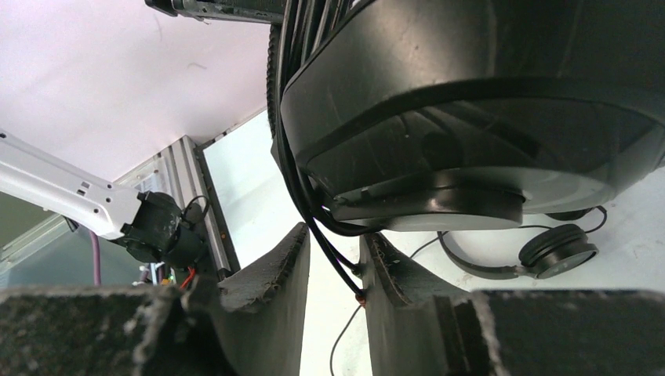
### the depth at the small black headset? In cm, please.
33cm.

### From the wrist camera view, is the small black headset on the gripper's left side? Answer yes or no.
No.

